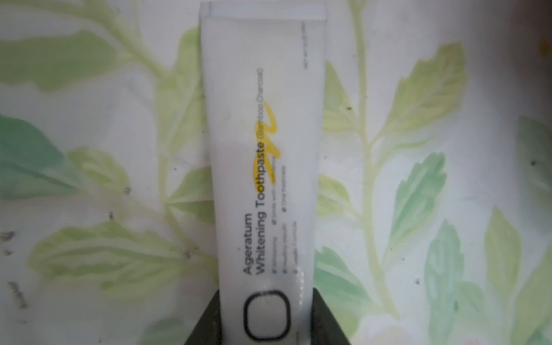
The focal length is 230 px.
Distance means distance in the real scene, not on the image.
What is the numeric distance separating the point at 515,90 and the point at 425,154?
5.0 centimetres

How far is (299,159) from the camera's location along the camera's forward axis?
0.09 metres

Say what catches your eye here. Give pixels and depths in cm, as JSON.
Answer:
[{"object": "white toothpaste tube", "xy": [264, 155], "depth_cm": 8.2}]

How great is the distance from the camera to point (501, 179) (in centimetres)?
10.7

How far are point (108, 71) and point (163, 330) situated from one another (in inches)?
3.79

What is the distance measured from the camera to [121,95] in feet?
0.27

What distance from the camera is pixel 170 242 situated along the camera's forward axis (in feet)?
0.29

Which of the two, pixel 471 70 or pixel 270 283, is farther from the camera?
pixel 471 70

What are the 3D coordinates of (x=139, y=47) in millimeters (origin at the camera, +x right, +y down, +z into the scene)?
(-50, -43, 83)

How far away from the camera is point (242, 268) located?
0.08 m

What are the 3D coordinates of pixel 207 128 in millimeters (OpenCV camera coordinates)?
(-27, -16, 88)

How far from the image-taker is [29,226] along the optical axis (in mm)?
81

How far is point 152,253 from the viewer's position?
0.286 feet

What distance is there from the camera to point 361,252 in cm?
9.9

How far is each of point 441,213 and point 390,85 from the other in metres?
0.06

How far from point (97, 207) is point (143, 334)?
0.05 metres
